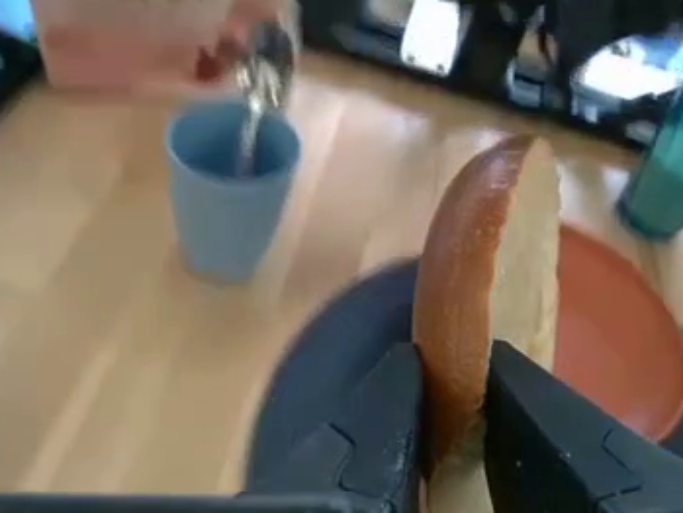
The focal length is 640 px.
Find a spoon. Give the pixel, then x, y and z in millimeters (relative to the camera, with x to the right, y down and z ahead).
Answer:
[263,69], at (-45, -110, 376)

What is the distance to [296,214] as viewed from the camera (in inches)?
18.94

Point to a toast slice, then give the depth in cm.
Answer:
(482, 300), 9.5 cm

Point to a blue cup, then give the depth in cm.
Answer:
[229,194], 35.5 cm

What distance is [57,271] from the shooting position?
0.411 m

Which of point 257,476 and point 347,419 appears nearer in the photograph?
point 347,419

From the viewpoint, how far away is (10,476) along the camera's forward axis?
329mm

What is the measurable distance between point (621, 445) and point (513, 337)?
4.4cm

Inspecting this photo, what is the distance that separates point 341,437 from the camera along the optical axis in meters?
0.071

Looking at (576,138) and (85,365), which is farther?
(576,138)

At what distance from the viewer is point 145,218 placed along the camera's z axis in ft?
1.482

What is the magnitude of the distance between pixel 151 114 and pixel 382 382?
478 millimetres

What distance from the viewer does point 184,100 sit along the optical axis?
53.7 centimetres

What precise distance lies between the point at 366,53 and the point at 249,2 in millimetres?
155

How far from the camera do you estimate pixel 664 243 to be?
545 mm

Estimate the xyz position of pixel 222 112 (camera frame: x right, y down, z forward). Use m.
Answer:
(-0.072, -0.088, 0.393)

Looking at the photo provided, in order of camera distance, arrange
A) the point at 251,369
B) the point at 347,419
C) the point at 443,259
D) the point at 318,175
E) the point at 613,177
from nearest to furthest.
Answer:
the point at 347,419
the point at 443,259
the point at 251,369
the point at 318,175
the point at 613,177

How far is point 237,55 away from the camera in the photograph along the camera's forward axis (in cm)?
52.1

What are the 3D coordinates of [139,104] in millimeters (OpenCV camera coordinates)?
(-162, -123, 525)

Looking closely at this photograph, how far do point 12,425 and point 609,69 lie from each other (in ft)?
2.209
